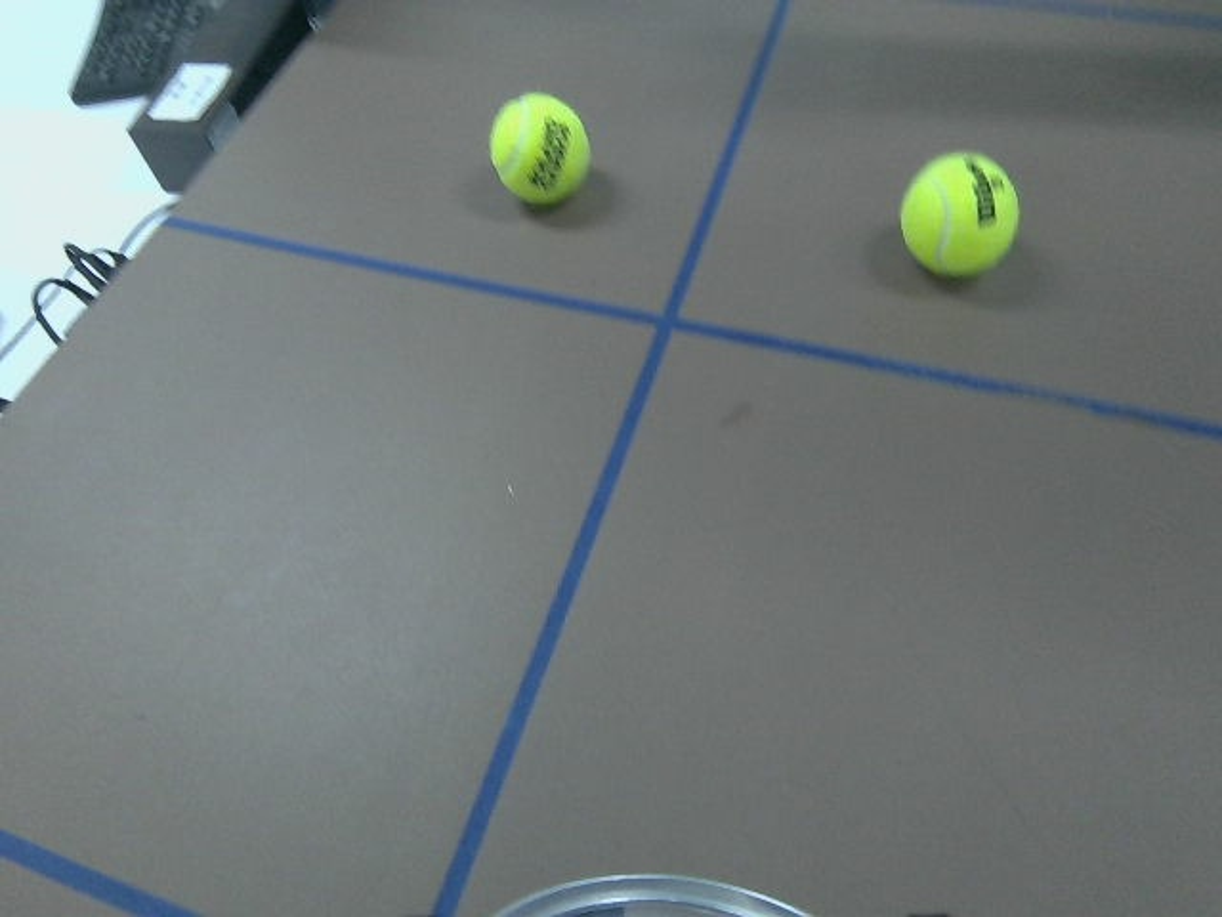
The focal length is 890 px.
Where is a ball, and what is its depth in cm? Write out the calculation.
Pixel: (961, 201)
Endpoints: (959, 151), (959, 276)
Span in the image = 276 - 151 = 125 px
Physical span ≈ 7.2 cm
Depth = focal length * physical span / span in the image = 890 * 7.2 / 125 = 51.3 cm
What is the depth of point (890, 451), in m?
0.480
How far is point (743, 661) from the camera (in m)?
0.427
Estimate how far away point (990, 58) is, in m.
0.663
